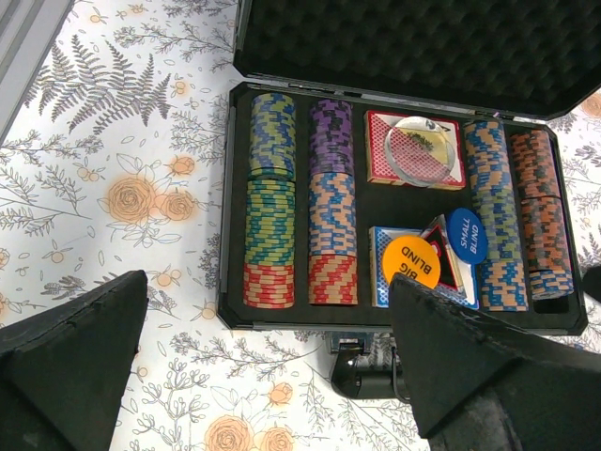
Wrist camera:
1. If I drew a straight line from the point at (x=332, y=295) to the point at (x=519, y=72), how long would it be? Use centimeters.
27.9cm
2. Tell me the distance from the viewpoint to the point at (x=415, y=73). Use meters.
0.380m
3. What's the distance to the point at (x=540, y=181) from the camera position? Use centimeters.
38.8cm
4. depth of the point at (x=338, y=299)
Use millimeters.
304mm
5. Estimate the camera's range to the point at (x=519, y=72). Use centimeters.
39.1cm
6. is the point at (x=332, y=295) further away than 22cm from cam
yep
